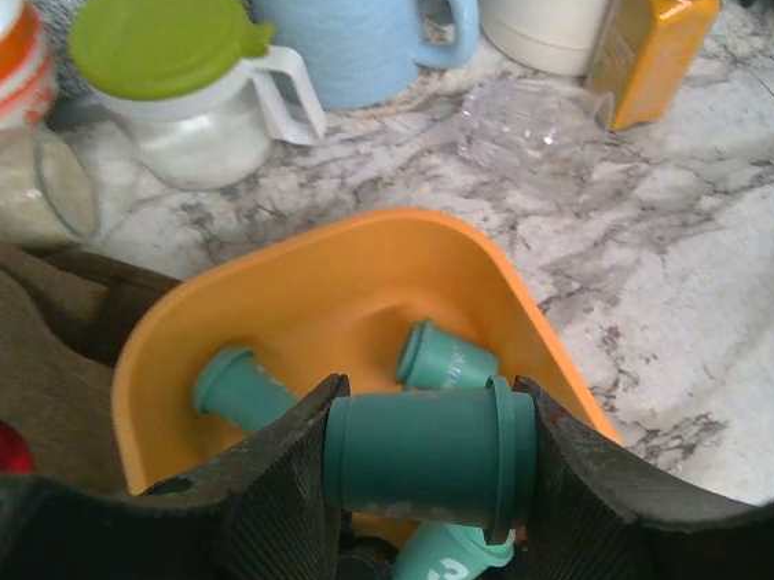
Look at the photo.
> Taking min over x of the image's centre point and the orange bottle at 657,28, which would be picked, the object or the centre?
The centre
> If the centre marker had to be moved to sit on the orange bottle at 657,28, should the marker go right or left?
Right
